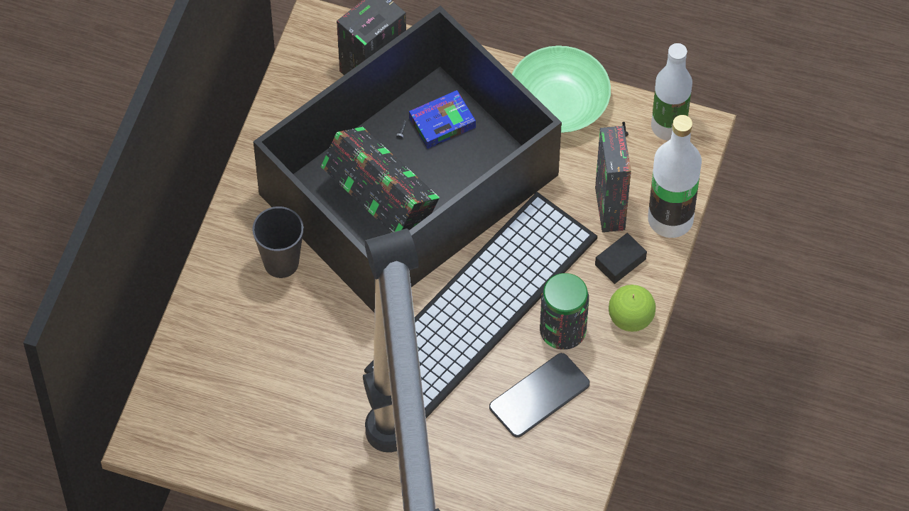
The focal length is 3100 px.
straight-line distance the phone at x=539, y=394 to the bottle at x=675, y=182:
0.4 meters
camera depth of the bottle at x=675, y=182:
5.0 meters
est. distance the keyboard at x=493, y=294 to the box at x=442, y=119:
0.3 meters
the phone at x=539, y=394 z distance from camera:
5.0 meters
depth of the keyboard at x=493, y=294:
5.0 meters
